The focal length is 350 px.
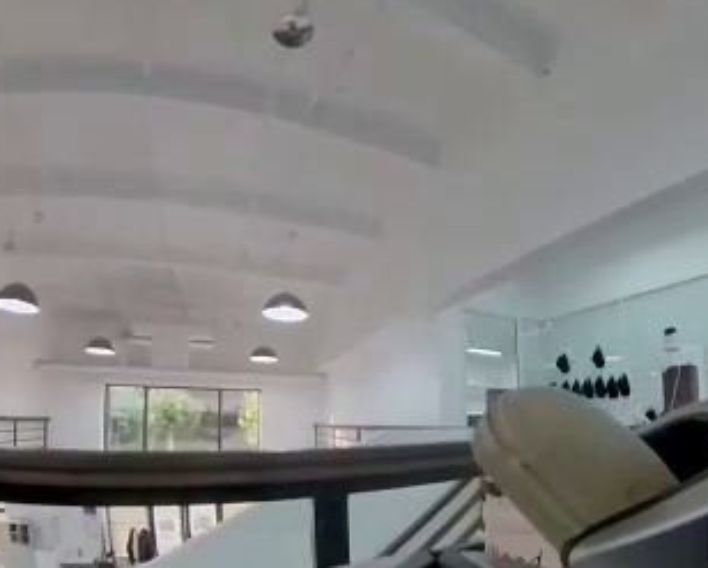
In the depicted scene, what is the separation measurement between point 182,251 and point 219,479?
5.61 meters

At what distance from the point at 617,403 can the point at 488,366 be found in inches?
67.26

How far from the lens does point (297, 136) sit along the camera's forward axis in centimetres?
366.4

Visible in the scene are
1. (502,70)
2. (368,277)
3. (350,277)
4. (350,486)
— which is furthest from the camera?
(350,277)

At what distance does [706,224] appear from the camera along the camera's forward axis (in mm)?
2339

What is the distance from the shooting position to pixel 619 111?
1.76 m

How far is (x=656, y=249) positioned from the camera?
2.98 m

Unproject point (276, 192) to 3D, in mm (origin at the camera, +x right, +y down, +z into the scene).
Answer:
(-953, -1143, 4517)

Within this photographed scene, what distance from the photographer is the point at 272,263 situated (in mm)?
5866

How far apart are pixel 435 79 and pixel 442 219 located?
1314 mm

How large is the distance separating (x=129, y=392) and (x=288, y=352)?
130.17 inches

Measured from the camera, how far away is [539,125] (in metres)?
2.44

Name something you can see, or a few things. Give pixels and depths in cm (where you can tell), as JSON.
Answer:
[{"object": "case", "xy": [575, 472]}, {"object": "railing", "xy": [125, 472], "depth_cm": 42.1}]

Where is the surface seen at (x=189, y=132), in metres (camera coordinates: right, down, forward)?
(-1.675, -1.576, 3.577)

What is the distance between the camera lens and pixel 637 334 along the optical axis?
119.10 inches

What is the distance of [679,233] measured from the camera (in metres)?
2.65

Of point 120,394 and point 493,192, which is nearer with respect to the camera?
point 493,192

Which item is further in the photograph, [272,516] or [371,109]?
[371,109]
